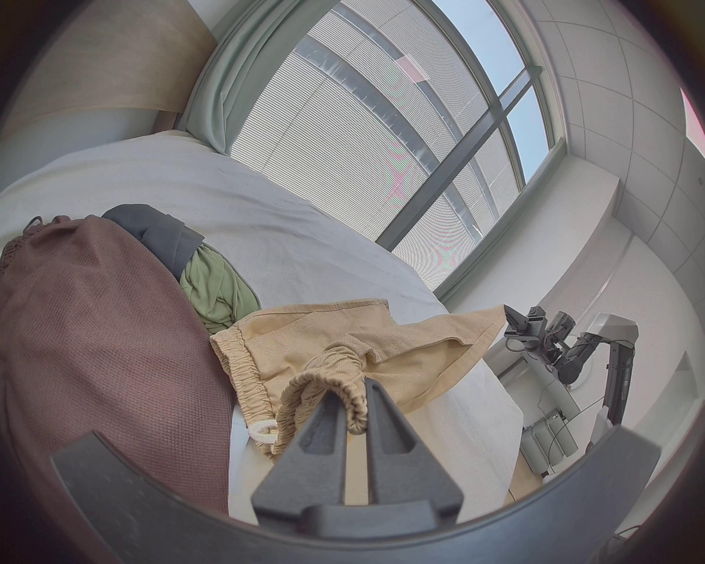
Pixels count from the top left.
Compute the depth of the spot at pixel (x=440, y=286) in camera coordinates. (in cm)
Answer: 202.2 cm
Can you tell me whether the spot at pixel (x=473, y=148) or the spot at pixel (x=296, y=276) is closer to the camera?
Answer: The spot at pixel (x=296, y=276)
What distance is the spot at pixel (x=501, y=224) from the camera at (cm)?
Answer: 166.1 cm
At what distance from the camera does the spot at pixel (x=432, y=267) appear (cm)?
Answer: 187.3 cm
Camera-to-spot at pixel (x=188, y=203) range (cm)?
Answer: 29.8 cm
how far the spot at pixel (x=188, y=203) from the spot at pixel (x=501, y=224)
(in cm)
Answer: 241.5 cm
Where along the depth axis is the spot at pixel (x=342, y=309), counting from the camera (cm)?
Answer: 41.1 cm
